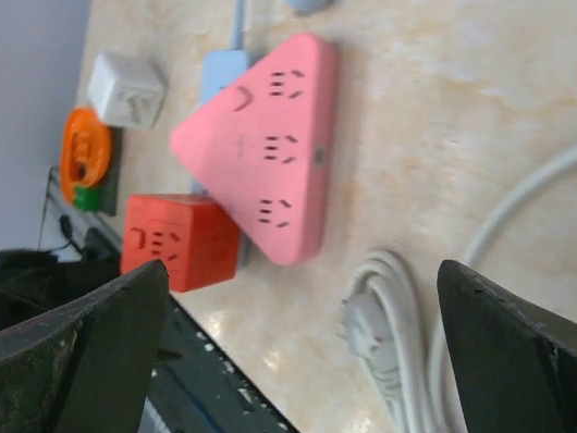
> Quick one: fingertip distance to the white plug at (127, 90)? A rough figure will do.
385 millimeters
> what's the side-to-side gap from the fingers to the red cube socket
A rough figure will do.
left 83 millimeters
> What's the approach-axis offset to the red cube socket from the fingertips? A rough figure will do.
104 millimeters
